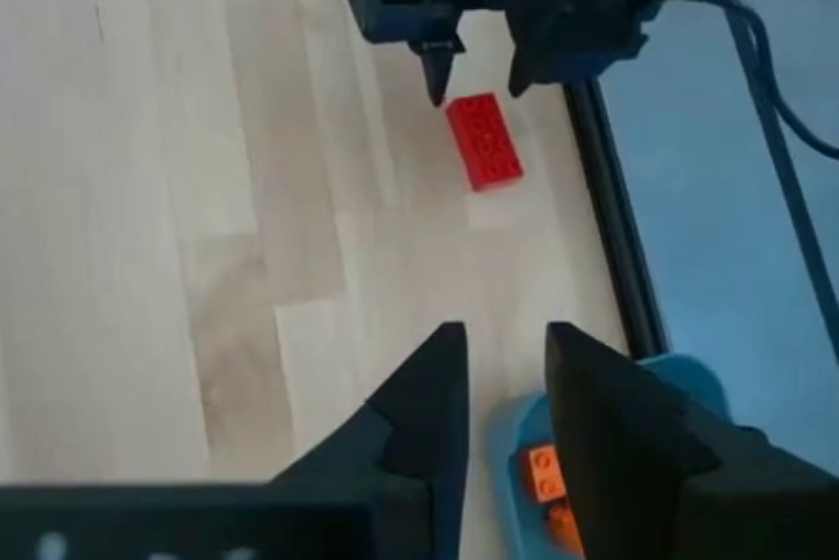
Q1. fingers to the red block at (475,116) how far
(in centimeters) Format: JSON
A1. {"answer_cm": 34.1}

